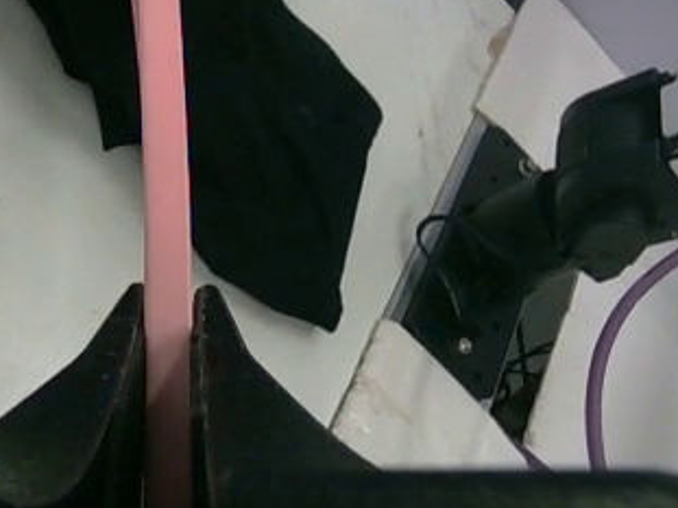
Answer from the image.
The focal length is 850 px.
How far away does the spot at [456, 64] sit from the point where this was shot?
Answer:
approx. 0.639 m
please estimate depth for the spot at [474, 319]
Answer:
approx. 0.528 m
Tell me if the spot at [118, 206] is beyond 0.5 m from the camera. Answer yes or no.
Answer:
no
